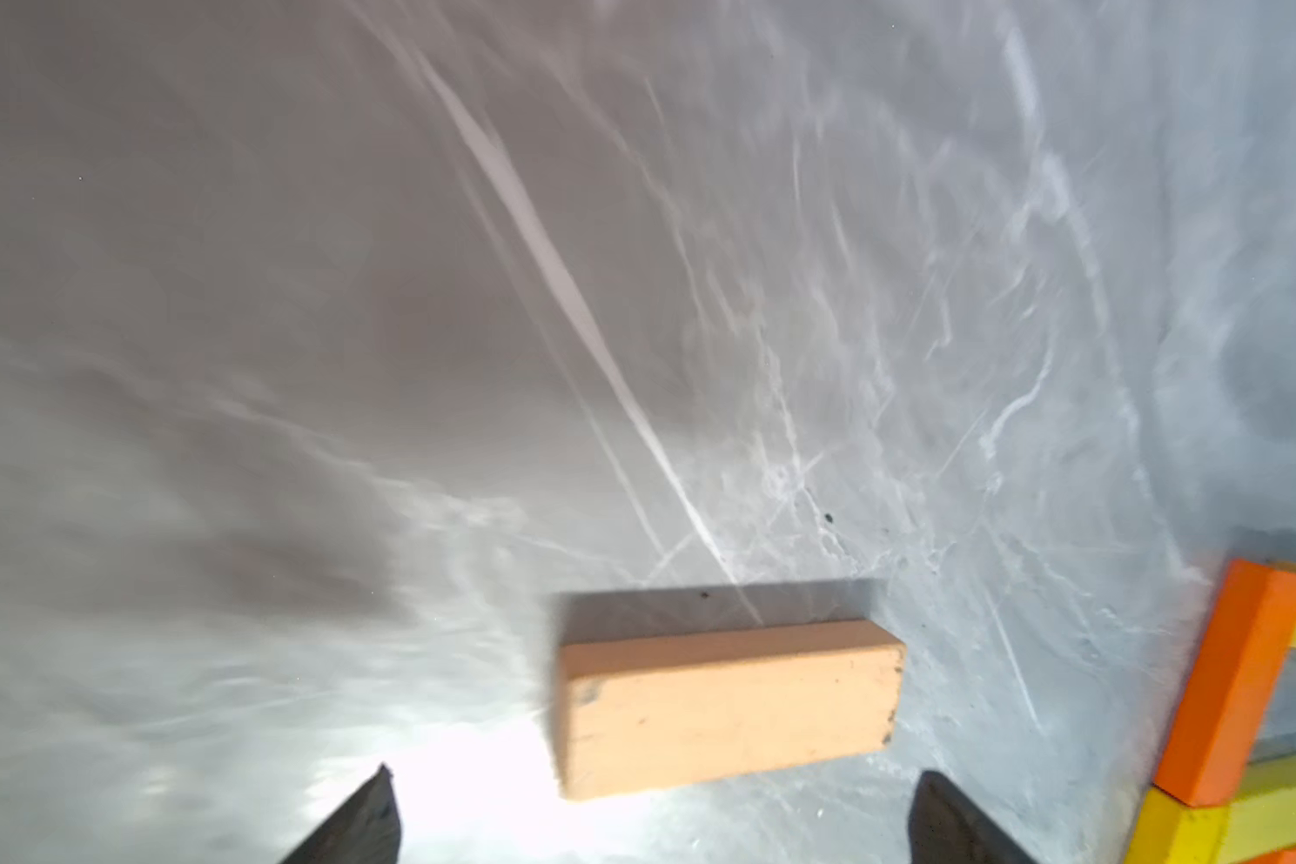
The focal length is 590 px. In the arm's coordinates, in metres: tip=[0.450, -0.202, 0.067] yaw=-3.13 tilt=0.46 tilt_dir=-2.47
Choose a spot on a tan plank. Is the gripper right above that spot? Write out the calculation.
Tan plank: pixel (674, 711)
Where the gripper would land: (605, 701)
Offset right in the picture ≈ 0.017 m
Offset up in the picture ≈ -0.006 m
Picture right, in the arm's axes = (cos(yaw), sin(yaw)) = (cos(-3.13), sin(-3.13)) = (-1.000, -0.012)
Picture up, in the arm's axes = (-sin(yaw), cos(yaw)) = (0.012, -1.000)
Move = offset right × picture right + offset up × picture up = 0.017 × (-1.000, -0.012) + (-0.006) × (0.012, -1.000) = (-0.017, 0.006) m
New position = tip + move = (0.450, -0.202) + (-0.017, 0.006) = (0.433, -0.196) m
Distance to move = √((-0.017)² + 0.006²) = 0.018 m
Lined up (within 0.02 m)? 0.018 < 0.02, so yes
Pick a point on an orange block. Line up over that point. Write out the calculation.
Orange block: pixel (1244, 646)
Where the gripper would land: (605, 701)
Offset right in the picture ≈ 0.243 m
Offset up in the picture ≈ -0.033 m (measured parallel to the ground, though from here the point appears above the landing spot)
Picture right, in the arm's axes = (cos(yaw), sin(yaw)) = (cos(-3.13), sin(-3.13)) = (-1.000, -0.012)
Picture up, in the arm's axes = (-sin(yaw), cos(yaw)) = (0.012, -1.000)
Move = offset right × picture right + offset up × picture up = 0.243 × (-1.000, -0.012) + (-0.033) × (0.012, -1.000) = (-0.243, 0.030) m
New position = tip + move = (0.450, -0.202) + (-0.243, 0.030) = (0.207, -0.172) m
Distance to move = √((-0.243)² + 0.030²) = 0.245 m
Lined up before moving (within 0.02 m)? 0.245 ≥ 0.02, so no
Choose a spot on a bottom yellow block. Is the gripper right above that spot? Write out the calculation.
Bottom yellow block: pixel (1174, 841)
Where the gripper would land: (605, 701)
Offset right in the picture ≈ 0.224 m
Offset up in the picture ≈ -0.106 m
Picture right, in the arm's axes = (cos(yaw), sin(yaw)) = (cos(-3.13), sin(-3.13)) = (-1.000, -0.012)
Picture up, in the arm's axes = (-sin(yaw), cos(yaw)) = (0.012, -1.000)
Move = offset right × picture right + offset up × picture up = 0.224 × (-1.000, -0.012) + (-0.106) × (0.012, -1.000) = (-0.225, 0.103) m
New position = tip + move = (0.450, -0.202) + (-0.225, 0.103) = (0.225, -0.099) m
Distance to move = √((-0.225)² + 0.103²) = 0.247 m
Lined up (within 0.02 m)? 0.247 ≥ 0.02, so no
